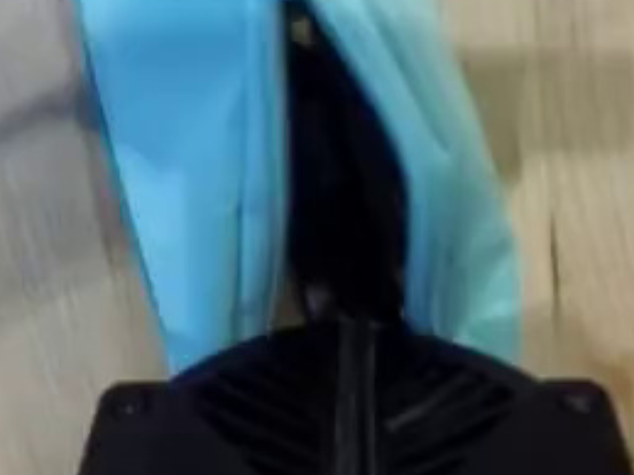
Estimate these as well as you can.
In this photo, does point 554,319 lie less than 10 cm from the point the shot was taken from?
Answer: No
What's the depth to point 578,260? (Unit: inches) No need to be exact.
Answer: Its depth is about 11 in.
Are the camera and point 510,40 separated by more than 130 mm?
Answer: Yes
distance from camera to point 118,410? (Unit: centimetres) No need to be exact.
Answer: Looks like 15 cm.
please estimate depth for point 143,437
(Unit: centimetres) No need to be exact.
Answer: Roughly 14 cm.
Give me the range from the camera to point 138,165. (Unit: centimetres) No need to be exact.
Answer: Roughly 21 cm.
